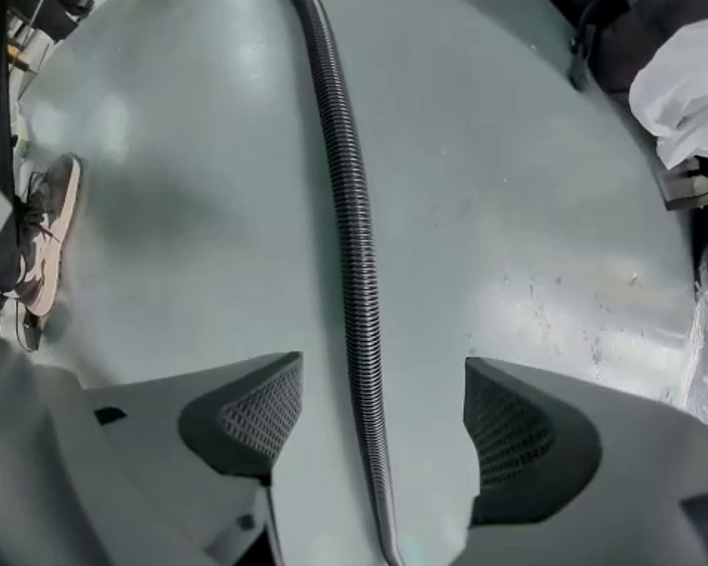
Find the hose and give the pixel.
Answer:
[351, 251]

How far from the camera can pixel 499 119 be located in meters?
0.224

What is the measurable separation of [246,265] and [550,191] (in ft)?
1.411

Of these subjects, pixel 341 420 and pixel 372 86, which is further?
pixel 341 420

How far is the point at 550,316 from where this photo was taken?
26.8 centimetres

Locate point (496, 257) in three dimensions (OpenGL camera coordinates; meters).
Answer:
(0.184, 0.030, -0.253)

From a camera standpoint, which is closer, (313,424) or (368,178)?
(368,178)

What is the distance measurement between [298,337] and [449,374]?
19.9 cm

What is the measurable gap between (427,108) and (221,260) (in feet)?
1.049

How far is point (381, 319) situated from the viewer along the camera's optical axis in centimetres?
26.2

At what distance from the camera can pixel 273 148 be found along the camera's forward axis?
0.233 m

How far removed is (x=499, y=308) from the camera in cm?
26.4

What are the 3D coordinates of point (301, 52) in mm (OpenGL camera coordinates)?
(-82, 307, -210)

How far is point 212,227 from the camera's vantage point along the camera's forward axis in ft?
0.811

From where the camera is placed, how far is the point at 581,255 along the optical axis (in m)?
0.255

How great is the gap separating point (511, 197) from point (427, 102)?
0.171 m

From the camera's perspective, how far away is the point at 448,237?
0.249 meters
